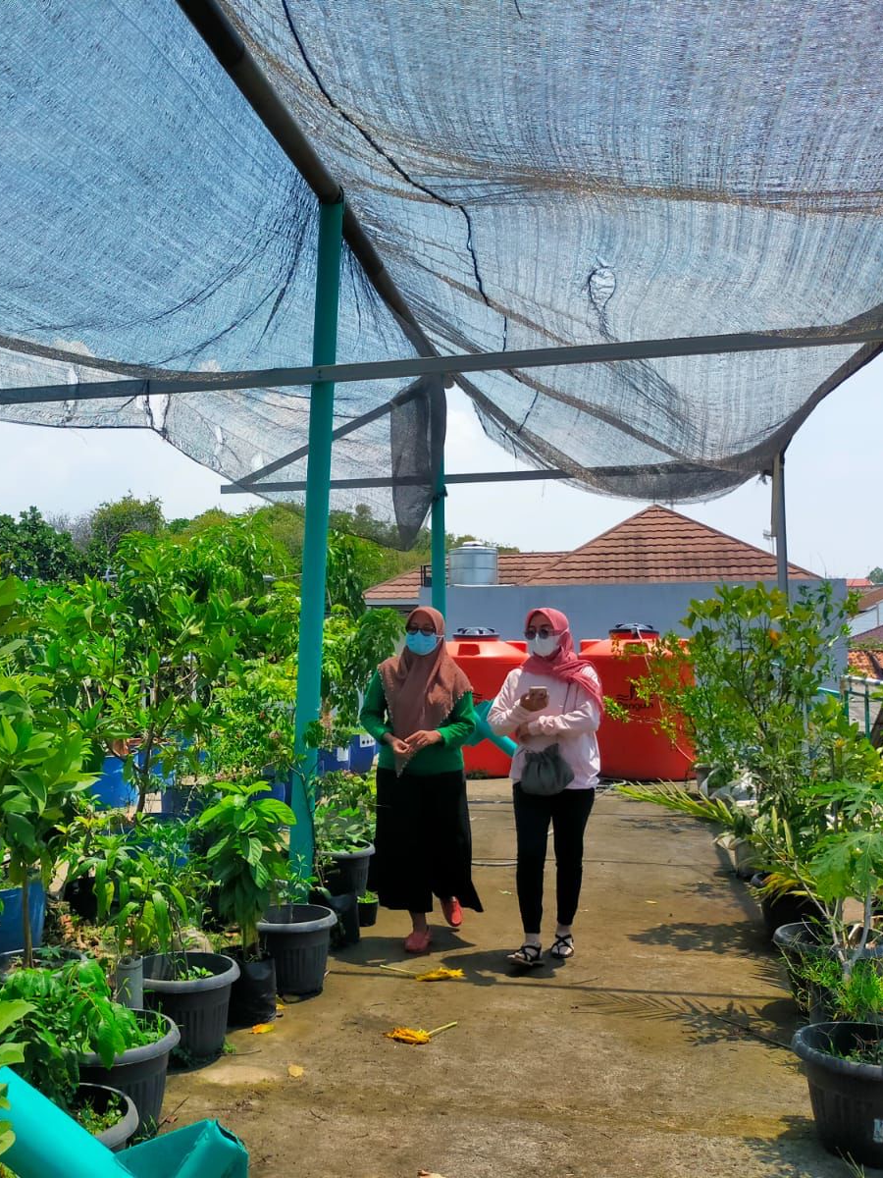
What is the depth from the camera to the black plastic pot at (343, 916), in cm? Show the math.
Opposite edges: (322, 887), (350, 946)
Physical span across the line of sight ≈ 31.3 cm
Span in pixels = √((350 − 322)² + (946 − 887)²) = 65 px
Focal length ≈ 1160 px
Depth = focal length × physical span / span in pixels = 1160 × 31.3 / 65 = 558.6 cm
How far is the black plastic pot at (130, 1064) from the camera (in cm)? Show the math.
Opposite edges: (162, 1014), (101, 1085)
Physical span across the line of sight ≈ 25.6 cm
Span in pixels = √((162 − 101)² + (1085 − 1014)²) = 94 px
Depth = focal length × physical span / span in pixels = 1160 × 25.6 / 94 = 315.9 cm
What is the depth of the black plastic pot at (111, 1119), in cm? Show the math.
Opposite edges: (111, 1087), (111, 1151)
Physical span across the line of sight ≈ 16.1 cm
Span in pixels = 1151 − 1087 = 64 px
Depth = focal length × physical span / span in pixels = 1160 × 16.1 / 64 = 291.8 cm
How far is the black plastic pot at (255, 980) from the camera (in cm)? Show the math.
Opposite edges: (257, 945), (257, 1024)
Physical span across the line of sight ≈ 30.2 cm
Span in pixels = 1024 − 945 = 79 px
Depth = focal length × physical span / span in pixels = 1160 × 30.2 / 79 = 443.4 cm
